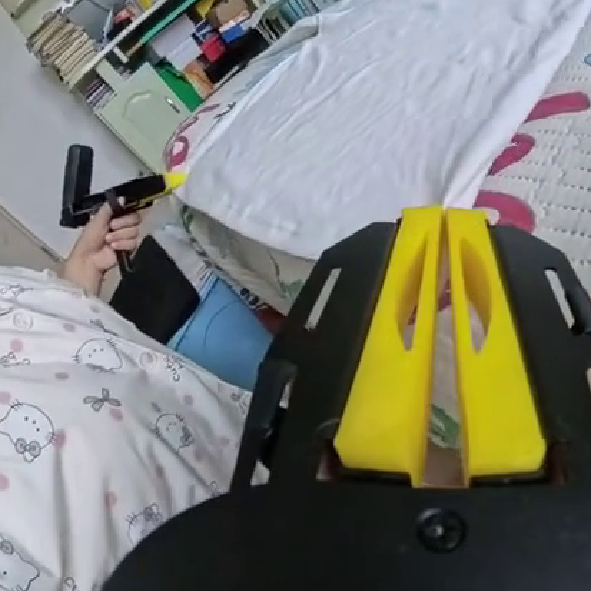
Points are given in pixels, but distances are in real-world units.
> distance from pixel <528, 112> to pixel <411, 13>?
Roughly 33 cm
> Pick the farther one: pixel <411, 13> or pixel <528, 112>.
Pixel <411, 13>
> Camera distance of pixel <441, 196>?
Roughly 22 cm
